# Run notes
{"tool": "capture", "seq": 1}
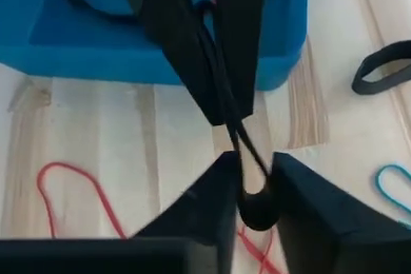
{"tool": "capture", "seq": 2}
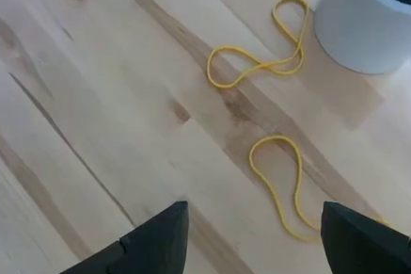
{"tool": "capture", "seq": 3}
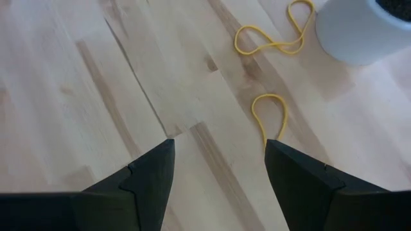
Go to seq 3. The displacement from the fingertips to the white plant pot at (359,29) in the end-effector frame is 135 mm to the right, 63 mm up and 115 mm forward.
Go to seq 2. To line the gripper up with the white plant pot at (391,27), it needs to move 93 mm to the right.
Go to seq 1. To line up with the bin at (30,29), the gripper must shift left.
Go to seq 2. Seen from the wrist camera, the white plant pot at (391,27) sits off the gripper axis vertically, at 70 mm up.
